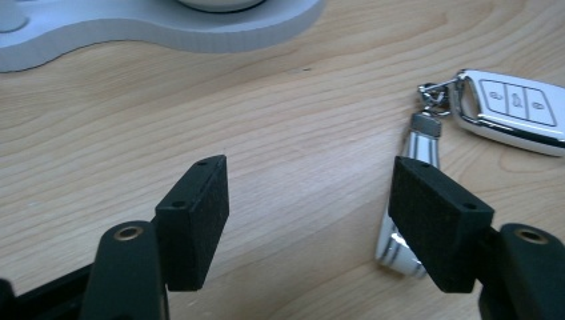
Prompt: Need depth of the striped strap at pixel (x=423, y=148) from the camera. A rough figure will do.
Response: Roughly 142 mm.

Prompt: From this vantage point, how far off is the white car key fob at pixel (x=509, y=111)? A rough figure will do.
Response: About 152 mm from the camera.

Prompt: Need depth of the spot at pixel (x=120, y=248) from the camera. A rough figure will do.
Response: The camera is 61 mm from the spot at pixel (x=120, y=248).

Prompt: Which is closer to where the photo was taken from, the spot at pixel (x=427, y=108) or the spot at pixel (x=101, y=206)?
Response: It looks like the spot at pixel (x=101, y=206) is nearer.

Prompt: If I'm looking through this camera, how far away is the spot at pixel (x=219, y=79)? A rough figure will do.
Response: Approximately 179 mm.

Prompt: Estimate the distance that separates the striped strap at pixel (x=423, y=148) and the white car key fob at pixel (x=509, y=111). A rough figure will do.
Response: Roughly 56 mm in a straight line.

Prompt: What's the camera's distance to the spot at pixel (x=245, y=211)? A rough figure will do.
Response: Roughly 133 mm.

